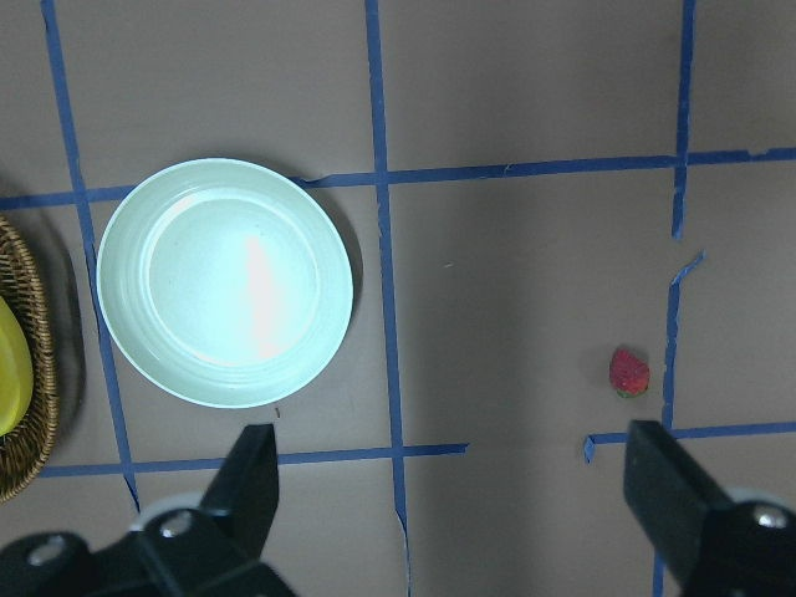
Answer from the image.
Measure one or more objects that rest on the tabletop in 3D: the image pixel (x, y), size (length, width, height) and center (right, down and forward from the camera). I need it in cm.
pale green plate: [223, 282]; [19.4, 19.3, 1.8]; [-13.5, -1.0, 47.0] cm
red strawberry: [629, 376]; [3.6, 2.7, 2.7]; [19.2, 6.2, 48.4] cm

